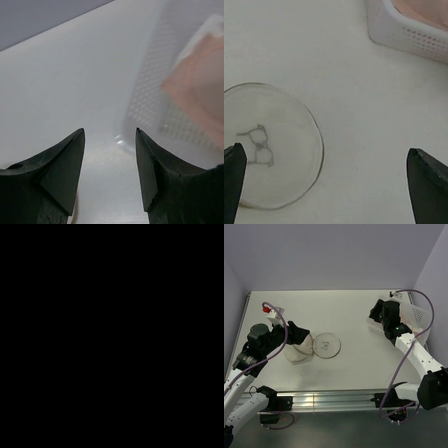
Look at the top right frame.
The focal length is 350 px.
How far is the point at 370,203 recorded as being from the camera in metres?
0.476

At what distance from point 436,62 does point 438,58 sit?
2.2 cm

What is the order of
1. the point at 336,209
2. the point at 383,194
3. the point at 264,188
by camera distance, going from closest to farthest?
1. the point at 264,188
2. the point at 336,209
3. the point at 383,194

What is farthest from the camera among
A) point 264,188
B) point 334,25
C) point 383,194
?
point 334,25

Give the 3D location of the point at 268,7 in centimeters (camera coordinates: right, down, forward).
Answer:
(-10.4, -16.1, 53.0)

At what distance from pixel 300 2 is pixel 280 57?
0.392 ft

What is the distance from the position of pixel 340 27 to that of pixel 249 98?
0.708 ft

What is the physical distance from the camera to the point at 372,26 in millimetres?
578

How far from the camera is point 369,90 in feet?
1.828

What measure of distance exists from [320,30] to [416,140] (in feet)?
0.784

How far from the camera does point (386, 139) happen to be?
53.3 centimetres

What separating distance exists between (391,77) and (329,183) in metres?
0.228

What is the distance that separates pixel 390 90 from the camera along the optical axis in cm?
57.8

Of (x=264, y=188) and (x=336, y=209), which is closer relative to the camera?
(x=264, y=188)

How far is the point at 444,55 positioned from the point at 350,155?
27.5 centimetres

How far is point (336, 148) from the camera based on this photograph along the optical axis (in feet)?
1.594

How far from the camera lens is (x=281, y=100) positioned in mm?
477

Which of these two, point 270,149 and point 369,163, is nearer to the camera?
point 270,149

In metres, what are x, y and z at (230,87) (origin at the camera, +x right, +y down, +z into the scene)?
(-0.138, -0.032, 0.450)

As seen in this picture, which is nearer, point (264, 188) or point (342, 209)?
point (264, 188)

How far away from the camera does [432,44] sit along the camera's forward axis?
579 mm

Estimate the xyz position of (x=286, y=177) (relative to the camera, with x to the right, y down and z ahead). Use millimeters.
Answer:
(-62, 82, 436)

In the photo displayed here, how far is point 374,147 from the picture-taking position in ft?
1.696
